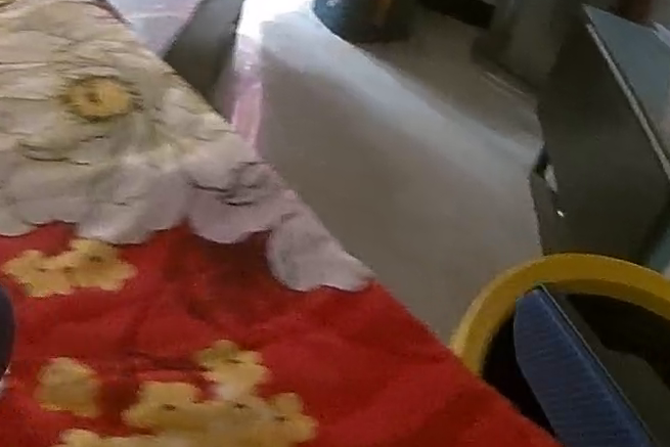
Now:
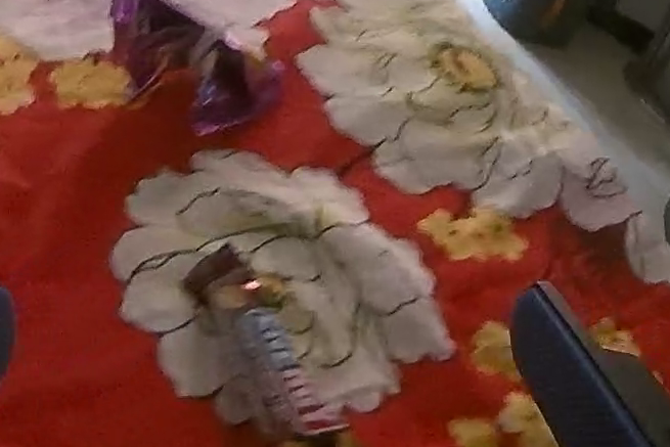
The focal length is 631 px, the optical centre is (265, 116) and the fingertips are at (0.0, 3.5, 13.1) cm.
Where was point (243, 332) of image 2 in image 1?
out of view
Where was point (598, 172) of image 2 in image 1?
[240, 178]
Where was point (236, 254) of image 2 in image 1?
out of view
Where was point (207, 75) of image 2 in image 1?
out of view
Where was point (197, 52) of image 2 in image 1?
out of view
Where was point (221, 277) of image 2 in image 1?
out of view
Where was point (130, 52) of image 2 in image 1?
out of view
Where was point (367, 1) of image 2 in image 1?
[15, 51]
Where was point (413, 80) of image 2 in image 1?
[36, 122]
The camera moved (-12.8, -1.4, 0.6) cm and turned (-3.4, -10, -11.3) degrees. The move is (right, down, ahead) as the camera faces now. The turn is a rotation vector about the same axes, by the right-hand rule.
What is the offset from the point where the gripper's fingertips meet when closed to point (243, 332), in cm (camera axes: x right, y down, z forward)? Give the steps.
In image 1: out of view, so can't triangulate
Depth ≈ 16.8 cm
Right of the camera ≈ -0.6 cm
Down from the camera ≈ 6.0 cm
From the fingertips = (right, down, depth) - fingertips = (-0.6, 6.0, 16.8) - (0.0, 3.5, 13.1) = (-0.6, 2.5, 3.7) cm
Between the fingers? no
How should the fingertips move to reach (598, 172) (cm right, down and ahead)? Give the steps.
In image 1: (240, 178)
Lens distortion: too large to triangulate
Depth ≈ 27.8 cm
Right of the camera ≈ 16.4 cm
Down from the camera ≈ 2.8 cm
From the fingertips = (right, down, depth) - fingertips = (16.4, 2.8, 27.8) - (0.0, 3.5, 13.1) = (16.4, -0.7, 14.7) cm
Between the fingers? no
